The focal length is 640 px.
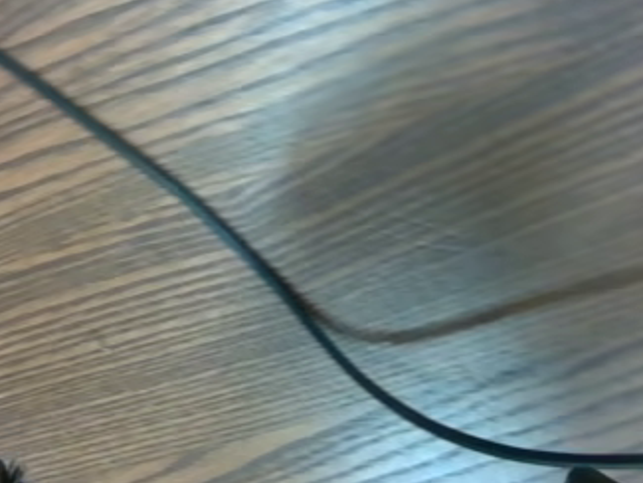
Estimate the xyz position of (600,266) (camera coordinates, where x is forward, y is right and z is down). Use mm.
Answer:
(208, 89, 8)

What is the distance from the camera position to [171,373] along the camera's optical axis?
0.789ft

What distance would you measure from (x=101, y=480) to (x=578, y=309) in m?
0.197

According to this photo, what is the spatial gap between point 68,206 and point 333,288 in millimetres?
98

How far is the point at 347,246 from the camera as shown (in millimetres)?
217

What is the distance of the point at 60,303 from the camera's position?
237 mm

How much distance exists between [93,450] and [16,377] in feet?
0.140

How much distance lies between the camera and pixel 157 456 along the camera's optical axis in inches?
9.94

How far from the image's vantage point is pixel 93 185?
222 millimetres

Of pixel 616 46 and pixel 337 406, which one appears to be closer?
pixel 616 46

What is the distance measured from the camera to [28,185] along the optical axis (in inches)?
8.86

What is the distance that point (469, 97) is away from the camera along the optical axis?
0.651 feet

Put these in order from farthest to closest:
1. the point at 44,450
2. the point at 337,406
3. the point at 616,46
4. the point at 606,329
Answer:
the point at 44,450, the point at 337,406, the point at 606,329, the point at 616,46

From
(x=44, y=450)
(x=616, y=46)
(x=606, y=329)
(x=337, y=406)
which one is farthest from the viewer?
(x=44, y=450)

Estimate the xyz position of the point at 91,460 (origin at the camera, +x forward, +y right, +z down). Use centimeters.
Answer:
(25.7, -9.5, 9.0)

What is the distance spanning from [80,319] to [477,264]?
14.6 cm

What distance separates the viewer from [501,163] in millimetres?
203

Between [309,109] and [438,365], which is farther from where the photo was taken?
[438,365]

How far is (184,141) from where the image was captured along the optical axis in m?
0.213

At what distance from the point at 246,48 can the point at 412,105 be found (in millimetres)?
55

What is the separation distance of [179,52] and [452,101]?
8.7 cm

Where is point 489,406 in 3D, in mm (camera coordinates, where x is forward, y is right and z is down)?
(228, 59, 59)
